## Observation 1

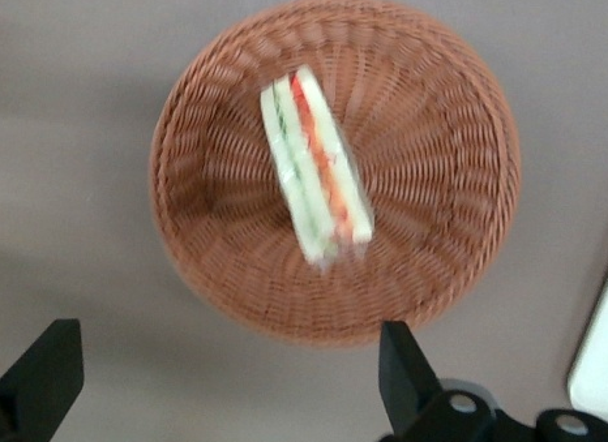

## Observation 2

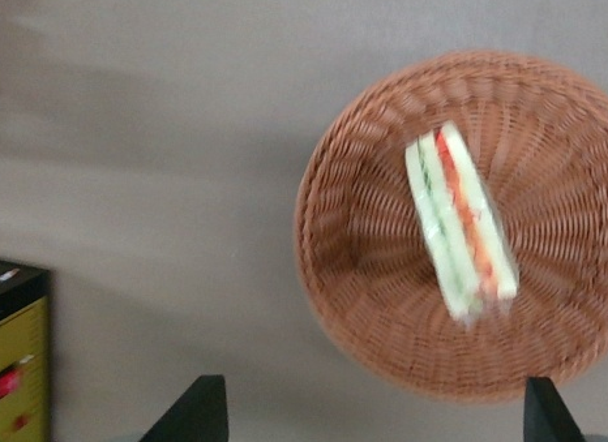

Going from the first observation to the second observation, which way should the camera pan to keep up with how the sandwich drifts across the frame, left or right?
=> Right
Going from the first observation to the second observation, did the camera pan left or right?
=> Left
